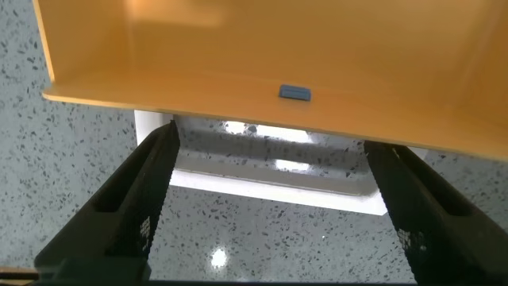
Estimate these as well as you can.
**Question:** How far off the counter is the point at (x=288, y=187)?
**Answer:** 3.0 cm

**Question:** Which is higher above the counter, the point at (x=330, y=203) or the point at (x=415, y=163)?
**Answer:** the point at (x=415, y=163)

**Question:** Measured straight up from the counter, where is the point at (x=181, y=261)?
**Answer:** 0.0 cm

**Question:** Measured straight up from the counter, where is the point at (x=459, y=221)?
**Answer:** 9.3 cm

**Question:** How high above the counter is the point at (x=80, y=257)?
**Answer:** 11.1 cm

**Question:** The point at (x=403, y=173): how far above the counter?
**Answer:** 7.1 cm

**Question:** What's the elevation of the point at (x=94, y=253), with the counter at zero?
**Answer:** 11.0 cm

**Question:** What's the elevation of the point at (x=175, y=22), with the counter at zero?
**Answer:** 0.0 cm

